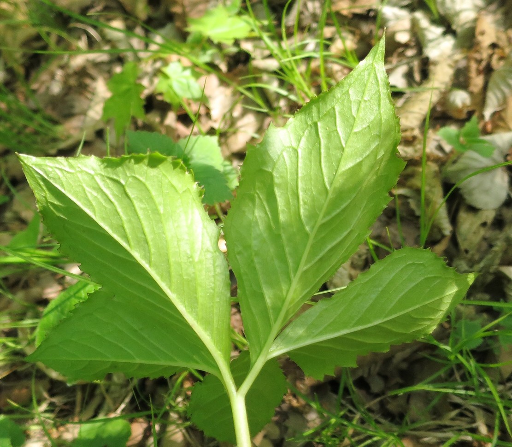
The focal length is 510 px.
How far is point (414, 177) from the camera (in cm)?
30.2
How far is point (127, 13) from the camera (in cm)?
43.1
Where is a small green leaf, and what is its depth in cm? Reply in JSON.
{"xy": [310, 198], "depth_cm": 18.8}
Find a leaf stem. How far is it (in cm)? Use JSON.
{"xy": [240, 420], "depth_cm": 18.5}
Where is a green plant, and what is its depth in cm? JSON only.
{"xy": [467, 138], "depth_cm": 29.1}
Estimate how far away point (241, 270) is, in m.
0.194
